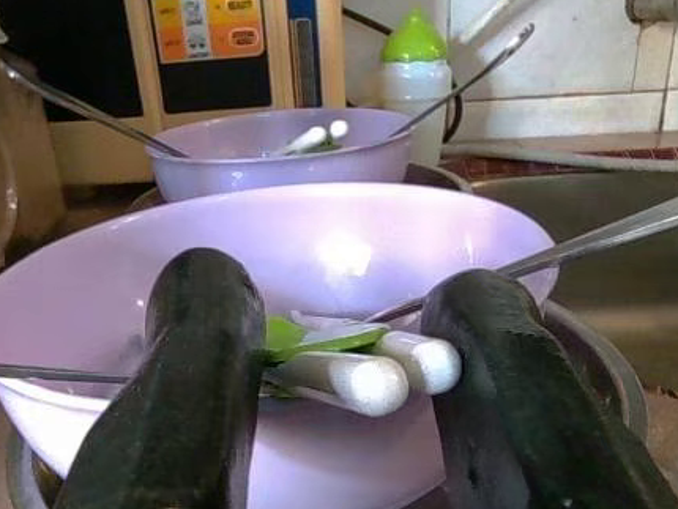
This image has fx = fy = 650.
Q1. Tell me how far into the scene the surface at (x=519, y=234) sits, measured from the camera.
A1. 19.3 cm

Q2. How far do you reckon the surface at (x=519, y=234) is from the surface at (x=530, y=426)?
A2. 13.5 cm

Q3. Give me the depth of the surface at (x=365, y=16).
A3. 55.3 cm

